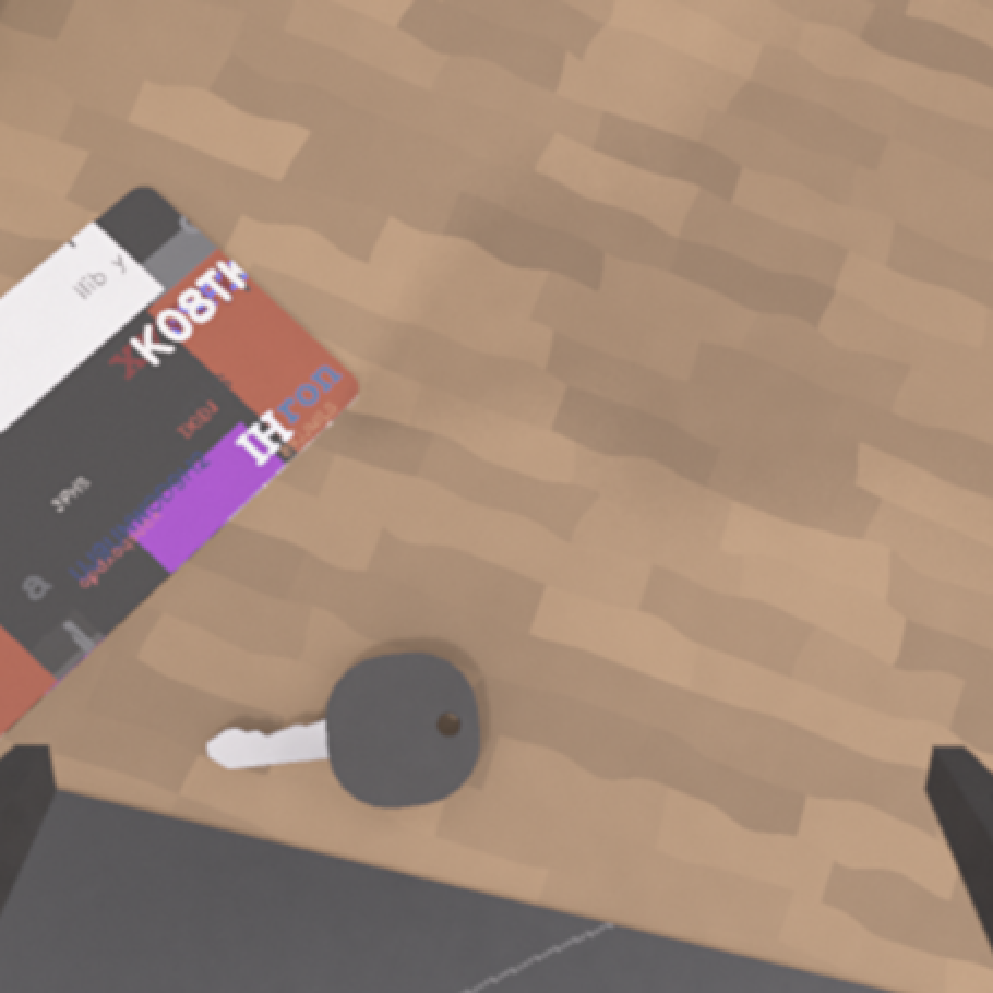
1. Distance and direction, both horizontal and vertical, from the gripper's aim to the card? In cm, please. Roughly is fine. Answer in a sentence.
The offset is 7 cm left and 1 cm up.
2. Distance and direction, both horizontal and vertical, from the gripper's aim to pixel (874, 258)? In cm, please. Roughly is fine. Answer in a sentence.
The offset is 7 cm right and 3 cm up.
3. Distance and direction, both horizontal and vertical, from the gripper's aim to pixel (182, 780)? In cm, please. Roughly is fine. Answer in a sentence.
The offset is 5 cm left and 4 cm down.
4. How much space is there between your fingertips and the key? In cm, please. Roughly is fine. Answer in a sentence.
Distance is 6 cm.
